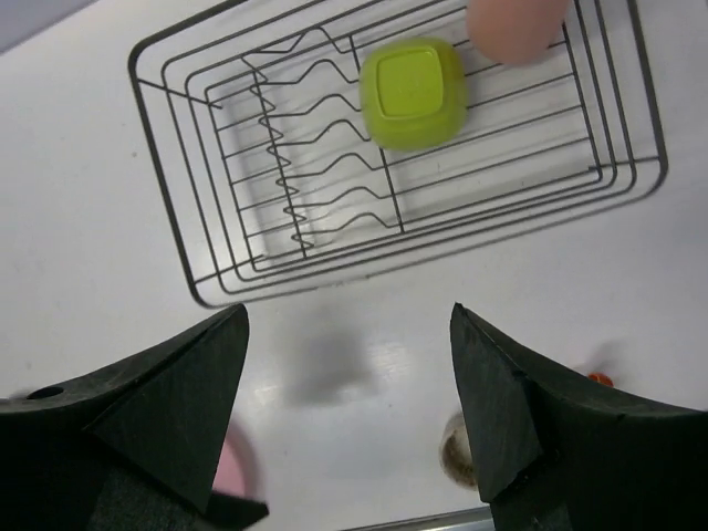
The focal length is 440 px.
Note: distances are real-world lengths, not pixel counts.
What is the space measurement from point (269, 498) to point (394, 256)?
34.6 cm

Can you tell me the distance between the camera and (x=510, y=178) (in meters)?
0.436

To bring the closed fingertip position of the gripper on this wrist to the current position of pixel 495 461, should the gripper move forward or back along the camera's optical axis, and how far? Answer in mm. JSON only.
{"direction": "back", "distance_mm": 51}

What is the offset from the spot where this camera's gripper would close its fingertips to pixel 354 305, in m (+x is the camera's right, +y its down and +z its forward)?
(-0.003, 0.029, 0.338)

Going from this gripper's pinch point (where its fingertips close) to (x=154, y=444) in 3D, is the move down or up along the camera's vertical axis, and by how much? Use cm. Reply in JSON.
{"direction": "down", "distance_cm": 1.7}

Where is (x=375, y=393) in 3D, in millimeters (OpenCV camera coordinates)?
(15, 147, 494)

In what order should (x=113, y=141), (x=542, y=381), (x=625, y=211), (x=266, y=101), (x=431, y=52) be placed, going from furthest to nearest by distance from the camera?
1. (x=113, y=141)
2. (x=266, y=101)
3. (x=625, y=211)
4. (x=431, y=52)
5. (x=542, y=381)

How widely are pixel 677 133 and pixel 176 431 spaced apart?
0.480 m

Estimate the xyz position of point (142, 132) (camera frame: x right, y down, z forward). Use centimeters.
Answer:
(-26.7, -15.9, 52.3)

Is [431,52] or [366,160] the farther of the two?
[366,160]

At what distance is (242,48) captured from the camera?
1.567 feet

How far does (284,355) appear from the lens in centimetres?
51.4

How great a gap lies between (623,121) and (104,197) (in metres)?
0.593

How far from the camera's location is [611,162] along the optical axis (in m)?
0.415

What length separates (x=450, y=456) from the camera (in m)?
0.455

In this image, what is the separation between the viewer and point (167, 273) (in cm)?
53.7

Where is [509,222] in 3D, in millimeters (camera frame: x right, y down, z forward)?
(150, -41, 442)

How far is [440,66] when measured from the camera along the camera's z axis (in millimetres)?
373

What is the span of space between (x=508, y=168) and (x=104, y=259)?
502 millimetres

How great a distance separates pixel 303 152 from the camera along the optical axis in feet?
1.578

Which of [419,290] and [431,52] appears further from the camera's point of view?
[419,290]

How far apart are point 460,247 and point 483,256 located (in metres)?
0.025

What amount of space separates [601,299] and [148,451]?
1.463 ft

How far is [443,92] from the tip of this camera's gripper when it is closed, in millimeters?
291

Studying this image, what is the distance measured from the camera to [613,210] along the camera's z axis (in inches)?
16.51

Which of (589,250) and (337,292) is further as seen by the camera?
(337,292)

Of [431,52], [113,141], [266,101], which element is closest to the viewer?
[431,52]
